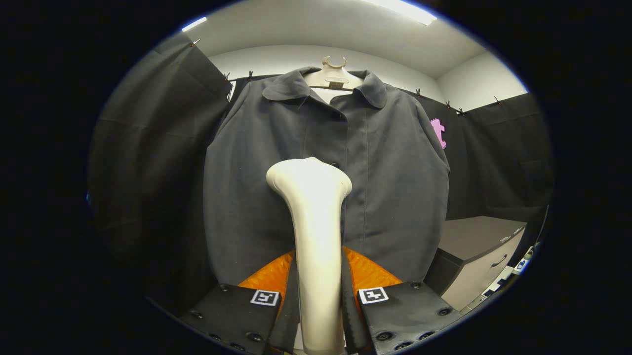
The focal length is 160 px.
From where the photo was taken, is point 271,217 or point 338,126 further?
point 338,126

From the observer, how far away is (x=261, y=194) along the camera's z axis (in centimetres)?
21.7

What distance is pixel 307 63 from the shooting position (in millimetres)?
1493

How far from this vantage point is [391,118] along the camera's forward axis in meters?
0.268

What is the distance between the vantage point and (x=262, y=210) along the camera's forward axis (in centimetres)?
21.5

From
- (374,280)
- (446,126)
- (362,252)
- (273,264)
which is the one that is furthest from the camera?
(446,126)

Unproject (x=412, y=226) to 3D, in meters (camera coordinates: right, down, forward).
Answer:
(0.159, 0.093, 0.230)

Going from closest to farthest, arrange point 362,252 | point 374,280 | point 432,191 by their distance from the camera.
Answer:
point 374,280, point 362,252, point 432,191

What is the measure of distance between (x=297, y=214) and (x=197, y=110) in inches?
35.24

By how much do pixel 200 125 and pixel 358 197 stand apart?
0.869 metres

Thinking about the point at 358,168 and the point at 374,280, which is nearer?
the point at 374,280

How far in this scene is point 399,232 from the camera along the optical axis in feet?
0.750

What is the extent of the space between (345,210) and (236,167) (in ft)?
0.584

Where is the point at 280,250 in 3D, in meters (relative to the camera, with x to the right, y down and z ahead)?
(-0.060, 0.123, 0.213)

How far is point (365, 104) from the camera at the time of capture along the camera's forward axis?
0.259m

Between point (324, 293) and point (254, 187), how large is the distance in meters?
0.185

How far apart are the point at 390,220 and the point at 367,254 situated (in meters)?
0.074

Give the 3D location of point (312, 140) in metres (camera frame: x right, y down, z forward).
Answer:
(-0.013, -0.070, 0.240)

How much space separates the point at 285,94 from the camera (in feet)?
0.798

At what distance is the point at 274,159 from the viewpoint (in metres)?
0.231

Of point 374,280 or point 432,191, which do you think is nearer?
point 374,280

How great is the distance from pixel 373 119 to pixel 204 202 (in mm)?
322

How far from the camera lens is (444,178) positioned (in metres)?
0.237
